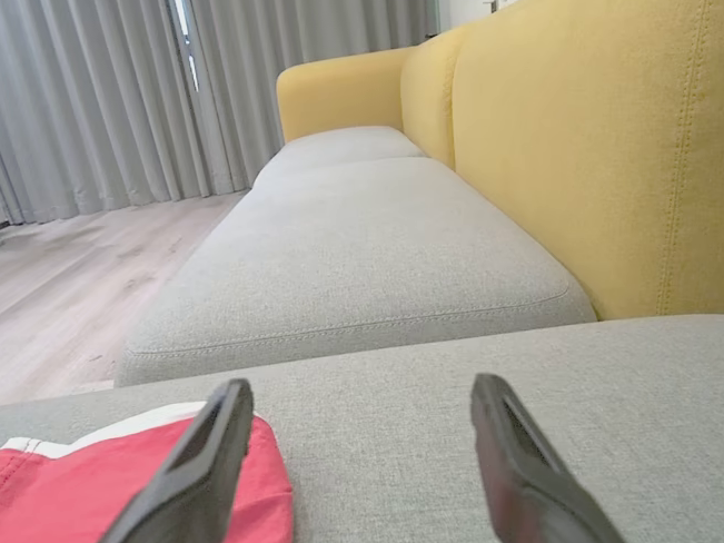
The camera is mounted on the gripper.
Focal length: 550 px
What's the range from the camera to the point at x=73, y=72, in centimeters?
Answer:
Estimated at 341.1 centimeters.
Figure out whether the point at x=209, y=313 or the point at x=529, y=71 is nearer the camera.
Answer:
The point at x=209, y=313 is closest.
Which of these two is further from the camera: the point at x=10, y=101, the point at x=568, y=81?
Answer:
My answer is the point at x=10, y=101.
